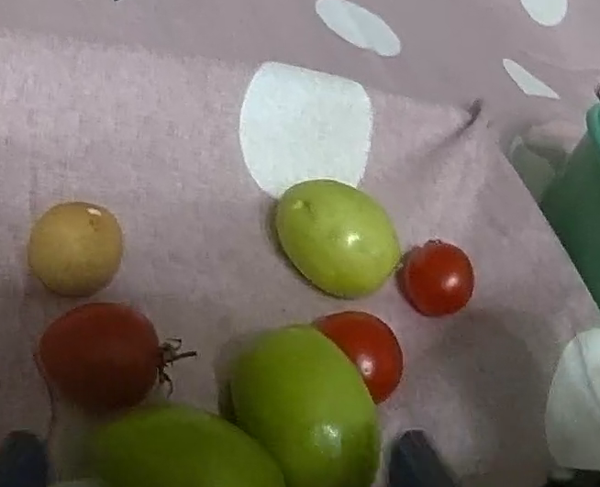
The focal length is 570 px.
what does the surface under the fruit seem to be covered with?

fabric

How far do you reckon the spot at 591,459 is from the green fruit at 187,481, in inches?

My estimate is 6 inches.

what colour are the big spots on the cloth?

white

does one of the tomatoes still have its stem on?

yes, the one on the left still has its stem.

